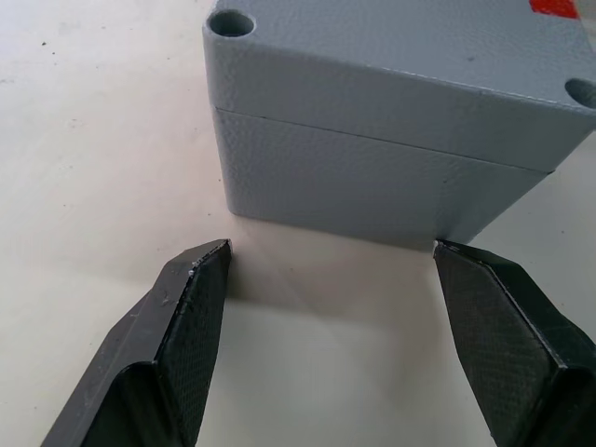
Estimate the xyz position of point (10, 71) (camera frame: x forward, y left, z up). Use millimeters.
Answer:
(129, 103, 53)

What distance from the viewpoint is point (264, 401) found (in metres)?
0.08

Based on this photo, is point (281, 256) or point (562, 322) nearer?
point (562, 322)

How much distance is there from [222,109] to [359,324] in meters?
0.07

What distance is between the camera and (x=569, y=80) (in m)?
0.06

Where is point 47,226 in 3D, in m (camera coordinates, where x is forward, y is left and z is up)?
(0.102, 0.071, -0.002)

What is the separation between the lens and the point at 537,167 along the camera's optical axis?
74 mm

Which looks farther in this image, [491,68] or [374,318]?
[374,318]

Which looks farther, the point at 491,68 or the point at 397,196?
the point at 397,196

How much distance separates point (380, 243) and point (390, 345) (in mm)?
28

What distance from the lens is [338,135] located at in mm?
70

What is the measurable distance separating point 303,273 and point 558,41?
0.08 metres

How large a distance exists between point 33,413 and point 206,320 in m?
0.05

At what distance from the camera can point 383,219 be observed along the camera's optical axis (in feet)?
0.31

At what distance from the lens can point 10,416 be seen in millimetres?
82

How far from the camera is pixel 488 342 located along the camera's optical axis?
0.232 feet

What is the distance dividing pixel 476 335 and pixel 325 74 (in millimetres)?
60

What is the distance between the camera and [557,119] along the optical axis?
2.52 inches

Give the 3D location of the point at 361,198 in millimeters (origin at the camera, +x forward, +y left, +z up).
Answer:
(88, -15, 5)

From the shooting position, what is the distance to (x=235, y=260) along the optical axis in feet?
0.33

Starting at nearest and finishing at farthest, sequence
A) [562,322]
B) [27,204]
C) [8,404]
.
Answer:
[562,322] → [8,404] → [27,204]

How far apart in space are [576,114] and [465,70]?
0.02 meters

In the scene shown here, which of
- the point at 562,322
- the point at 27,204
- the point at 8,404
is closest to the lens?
the point at 562,322
